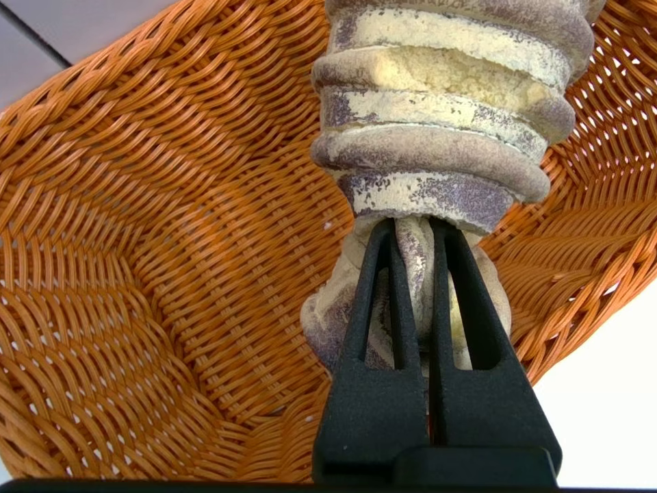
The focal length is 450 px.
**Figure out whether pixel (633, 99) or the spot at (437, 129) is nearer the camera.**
The spot at (437, 129)

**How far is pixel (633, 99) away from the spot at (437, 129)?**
15.6 cm

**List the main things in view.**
orange-brown wicker basket, black gripper, worn cream and purple-grey ridged object

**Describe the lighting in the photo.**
bright, with white areas at the edges

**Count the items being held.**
one

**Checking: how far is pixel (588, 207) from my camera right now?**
20.9 cm

